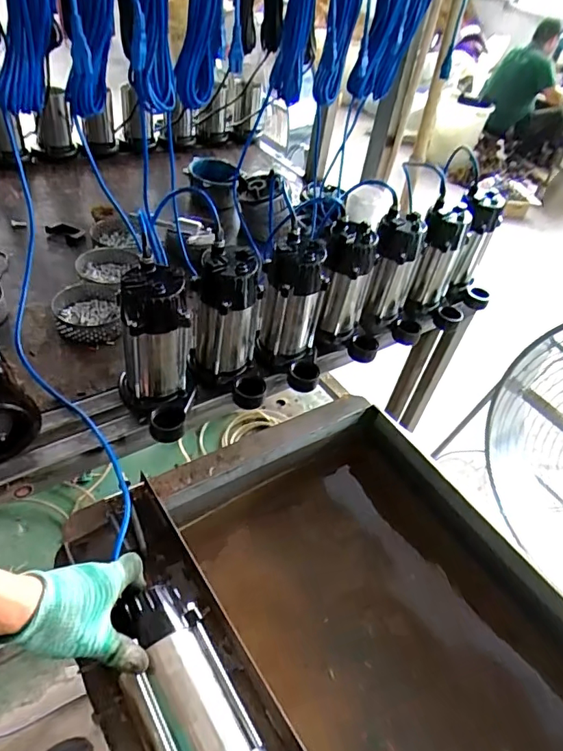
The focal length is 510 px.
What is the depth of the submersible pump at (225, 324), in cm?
83.4
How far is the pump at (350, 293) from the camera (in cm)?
97.0
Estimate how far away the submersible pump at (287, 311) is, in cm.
88.8
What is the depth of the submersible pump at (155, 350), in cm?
76.2
